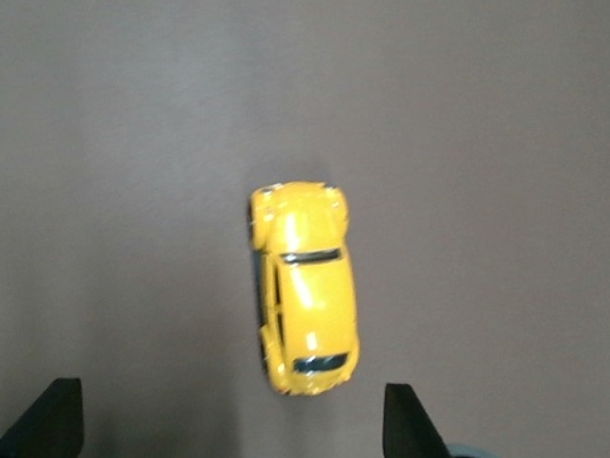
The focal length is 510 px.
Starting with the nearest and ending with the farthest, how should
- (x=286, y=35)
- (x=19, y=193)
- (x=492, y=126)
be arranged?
(x=19, y=193), (x=286, y=35), (x=492, y=126)

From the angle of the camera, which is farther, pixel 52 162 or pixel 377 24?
pixel 377 24

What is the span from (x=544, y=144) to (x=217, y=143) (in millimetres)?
193

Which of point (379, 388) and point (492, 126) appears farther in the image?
point (492, 126)

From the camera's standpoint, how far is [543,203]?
0.310m

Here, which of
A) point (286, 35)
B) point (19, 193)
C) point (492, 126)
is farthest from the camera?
point (492, 126)

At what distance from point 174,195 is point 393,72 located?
140mm

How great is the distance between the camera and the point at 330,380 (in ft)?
0.802

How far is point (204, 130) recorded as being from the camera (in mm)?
262

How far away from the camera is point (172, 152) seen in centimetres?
25.7

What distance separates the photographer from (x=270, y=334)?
250 mm

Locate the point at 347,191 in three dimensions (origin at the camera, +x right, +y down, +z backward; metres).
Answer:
(0.022, -0.021, -0.280)

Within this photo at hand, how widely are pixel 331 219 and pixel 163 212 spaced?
8.5cm

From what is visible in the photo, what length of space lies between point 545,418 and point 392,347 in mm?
103

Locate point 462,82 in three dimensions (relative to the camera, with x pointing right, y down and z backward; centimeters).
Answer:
(9.0, -8.4, -29.9)

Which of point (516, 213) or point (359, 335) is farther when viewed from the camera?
point (516, 213)

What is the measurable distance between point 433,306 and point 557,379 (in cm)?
8.9

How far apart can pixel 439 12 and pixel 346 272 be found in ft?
0.547

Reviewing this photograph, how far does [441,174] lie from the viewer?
294mm

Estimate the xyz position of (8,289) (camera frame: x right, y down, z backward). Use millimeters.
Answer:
(-142, 29, -235)

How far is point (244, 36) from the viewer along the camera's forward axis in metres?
0.268

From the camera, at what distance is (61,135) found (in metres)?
0.244

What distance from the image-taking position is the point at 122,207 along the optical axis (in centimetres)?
25.0
